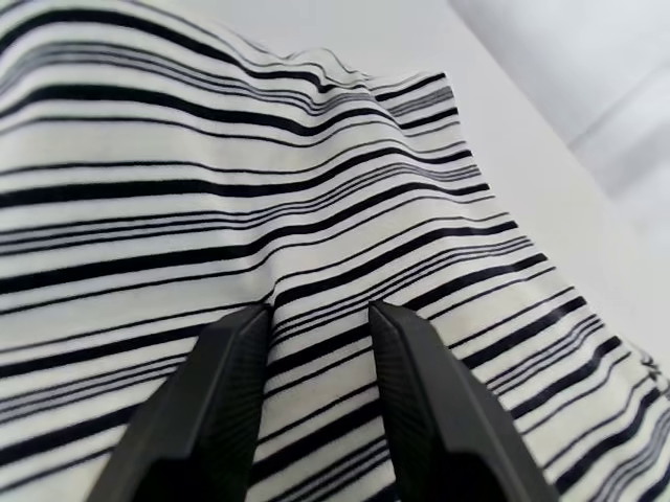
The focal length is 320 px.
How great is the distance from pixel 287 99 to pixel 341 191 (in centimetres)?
4.8

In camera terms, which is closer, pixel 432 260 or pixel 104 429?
pixel 104 429

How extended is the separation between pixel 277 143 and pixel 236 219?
0.116 feet

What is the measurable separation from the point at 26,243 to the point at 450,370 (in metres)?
0.10

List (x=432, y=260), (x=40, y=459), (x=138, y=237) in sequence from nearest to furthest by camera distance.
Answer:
(x=40, y=459)
(x=138, y=237)
(x=432, y=260)

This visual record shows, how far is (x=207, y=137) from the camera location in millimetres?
110

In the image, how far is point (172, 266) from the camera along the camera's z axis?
0.09m

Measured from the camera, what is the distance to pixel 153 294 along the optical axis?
86 millimetres

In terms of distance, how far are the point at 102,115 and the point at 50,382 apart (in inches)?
2.67

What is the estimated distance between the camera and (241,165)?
108mm

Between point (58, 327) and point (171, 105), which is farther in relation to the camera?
point (171, 105)

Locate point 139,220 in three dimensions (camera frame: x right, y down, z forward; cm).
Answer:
(-5.3, -1.5, 8.8)

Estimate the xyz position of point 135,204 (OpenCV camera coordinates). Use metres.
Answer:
(-0.054, -0.019, 0.087)

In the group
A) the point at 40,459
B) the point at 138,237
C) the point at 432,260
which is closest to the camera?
the point at 40,459

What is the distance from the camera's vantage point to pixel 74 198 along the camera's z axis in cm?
8.0

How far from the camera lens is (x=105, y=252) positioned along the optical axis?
82 millimetres

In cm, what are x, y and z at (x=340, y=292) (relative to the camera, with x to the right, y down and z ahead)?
(0.3, 0.6, 10.4)

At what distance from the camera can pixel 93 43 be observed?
0.273 ft

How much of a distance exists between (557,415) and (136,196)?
5.49 inches

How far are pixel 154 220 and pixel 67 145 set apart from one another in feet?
0.09

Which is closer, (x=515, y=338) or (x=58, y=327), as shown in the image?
(x=58, y=327)

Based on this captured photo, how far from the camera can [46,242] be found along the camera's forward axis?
0.08 meters

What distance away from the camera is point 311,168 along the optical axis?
119 millimetres
